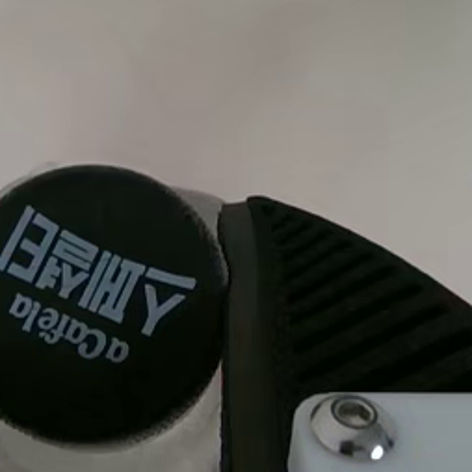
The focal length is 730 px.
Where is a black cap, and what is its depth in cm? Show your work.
Location: (90, 274)
Edge pixels: (89, 166), (89, 443)
Apparent size = 443 - 166 = 277 px
True size: about 3.8 cm
Distance = focal length * true size / apparent size = 730 * 3.8 / 277 = 10.0 cm
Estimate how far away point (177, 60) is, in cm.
33.0
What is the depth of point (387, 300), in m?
0.095
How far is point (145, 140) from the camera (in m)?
0.315
